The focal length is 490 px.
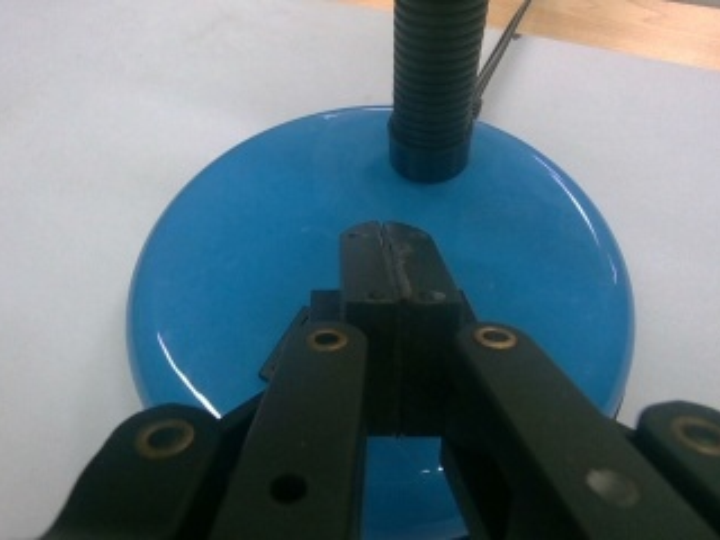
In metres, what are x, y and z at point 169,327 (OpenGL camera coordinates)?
(-0.048, -0.015, -0.122)

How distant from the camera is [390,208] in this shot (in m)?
0.141

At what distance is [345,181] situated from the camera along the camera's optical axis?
5.77 inches

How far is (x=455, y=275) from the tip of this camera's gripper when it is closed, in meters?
0.025

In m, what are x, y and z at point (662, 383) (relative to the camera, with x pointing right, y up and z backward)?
(0.082, -0.031, -0.135)

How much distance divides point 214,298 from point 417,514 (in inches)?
2.75

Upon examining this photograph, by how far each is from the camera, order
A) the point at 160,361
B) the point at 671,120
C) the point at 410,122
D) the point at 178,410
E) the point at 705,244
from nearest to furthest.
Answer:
the point at 178,410 → the point at 160,361 → the point at 410,122 → the point at 705,244 → the point at 671,120

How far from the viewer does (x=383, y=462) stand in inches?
4.08

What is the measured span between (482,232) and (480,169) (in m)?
0.024

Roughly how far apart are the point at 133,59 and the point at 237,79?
0.060m

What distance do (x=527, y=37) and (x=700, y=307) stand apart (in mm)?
145

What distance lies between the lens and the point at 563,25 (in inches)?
10.55

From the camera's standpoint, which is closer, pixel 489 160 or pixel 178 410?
pixel 178 410

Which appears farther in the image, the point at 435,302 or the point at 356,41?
the point at 356,41

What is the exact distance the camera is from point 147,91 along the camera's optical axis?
22.2 cm

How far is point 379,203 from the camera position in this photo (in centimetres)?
14.2

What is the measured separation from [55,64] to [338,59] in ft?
0.472

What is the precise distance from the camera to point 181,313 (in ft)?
0.405

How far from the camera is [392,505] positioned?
102 mm

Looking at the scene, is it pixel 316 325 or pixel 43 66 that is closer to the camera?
pixel 316 325

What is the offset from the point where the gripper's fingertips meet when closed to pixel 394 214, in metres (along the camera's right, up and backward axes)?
(0.004, 0.022, -0.027)

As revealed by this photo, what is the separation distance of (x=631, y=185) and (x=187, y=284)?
15.3cm

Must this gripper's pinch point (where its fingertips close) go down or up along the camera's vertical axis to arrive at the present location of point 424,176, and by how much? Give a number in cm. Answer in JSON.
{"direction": "up", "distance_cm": 3.4}

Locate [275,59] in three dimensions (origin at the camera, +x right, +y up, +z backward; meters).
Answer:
(-0.040, 0.100, -0.231)

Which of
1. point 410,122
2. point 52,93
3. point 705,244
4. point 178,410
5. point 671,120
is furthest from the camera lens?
point 52,93

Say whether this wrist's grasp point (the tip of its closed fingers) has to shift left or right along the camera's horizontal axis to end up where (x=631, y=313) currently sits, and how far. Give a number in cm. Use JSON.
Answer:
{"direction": "right", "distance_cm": 6.3}

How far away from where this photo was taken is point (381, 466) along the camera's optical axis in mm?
103
